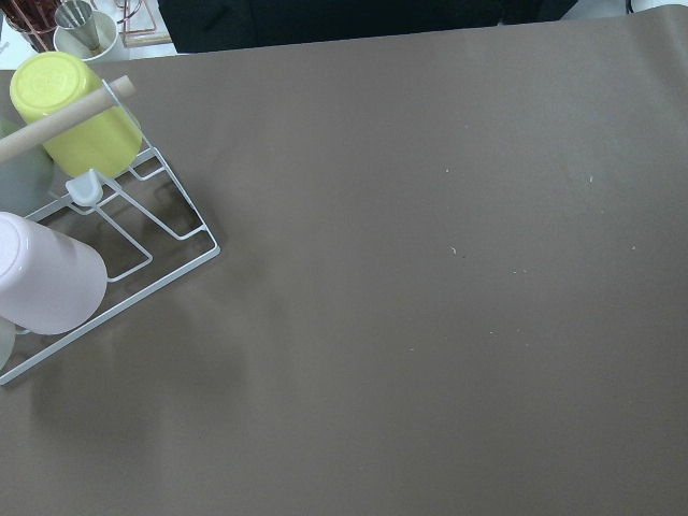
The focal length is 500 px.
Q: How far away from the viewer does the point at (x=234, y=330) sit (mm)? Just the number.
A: 455
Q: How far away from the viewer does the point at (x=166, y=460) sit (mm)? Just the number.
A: 419
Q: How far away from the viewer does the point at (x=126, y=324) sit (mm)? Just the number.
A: 456
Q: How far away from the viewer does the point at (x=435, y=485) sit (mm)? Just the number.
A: 415
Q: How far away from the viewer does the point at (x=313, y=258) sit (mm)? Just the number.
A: 478
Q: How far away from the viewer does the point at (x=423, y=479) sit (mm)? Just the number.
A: 417
